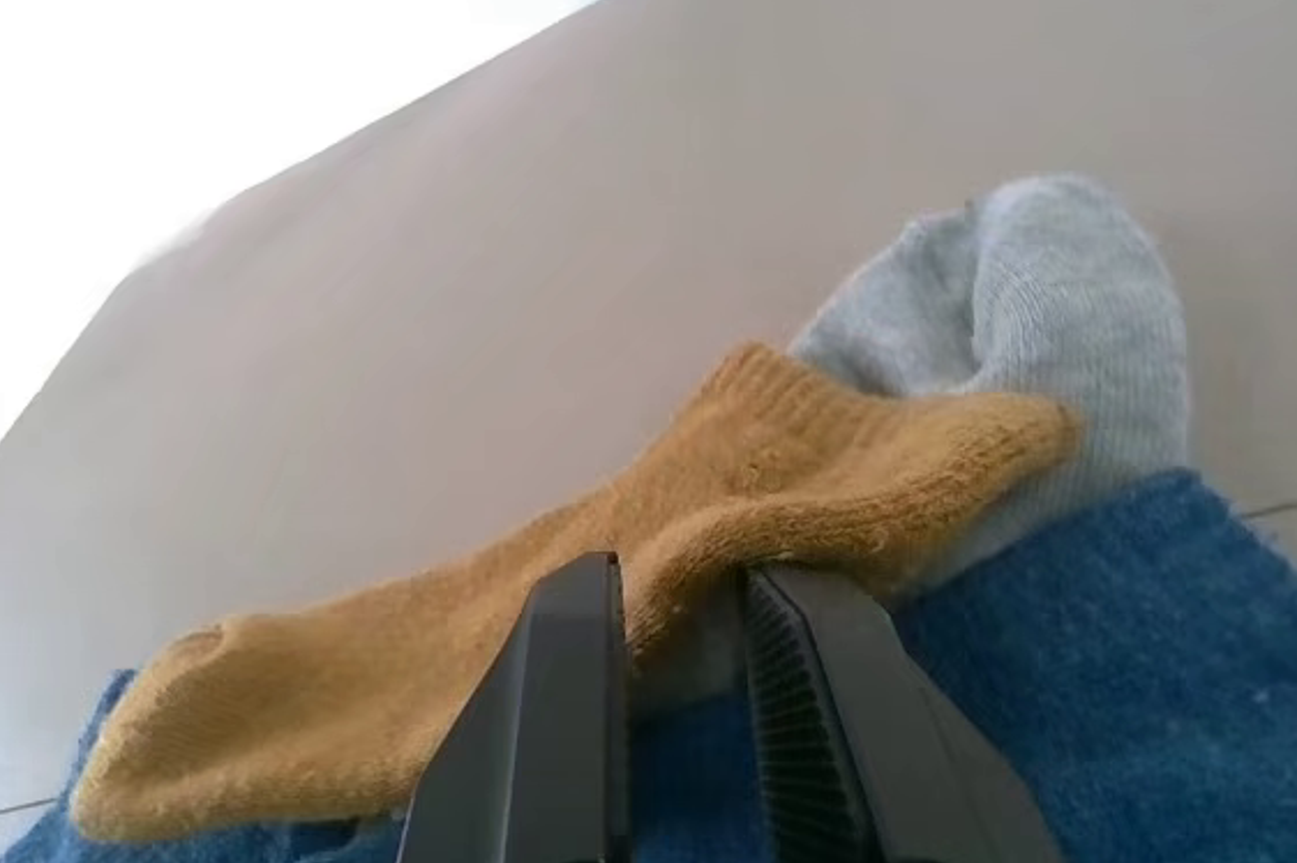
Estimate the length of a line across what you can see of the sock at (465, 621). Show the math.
Real size ≈ 13.3 cm
Edge pixels: (74, 791), (989, 394)
Size in the image = sqrt((989 - 74)^2 + (791 - 394)^2) = 997 px
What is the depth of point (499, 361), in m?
0.279
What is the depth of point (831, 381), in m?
0.142
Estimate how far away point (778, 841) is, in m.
0.080
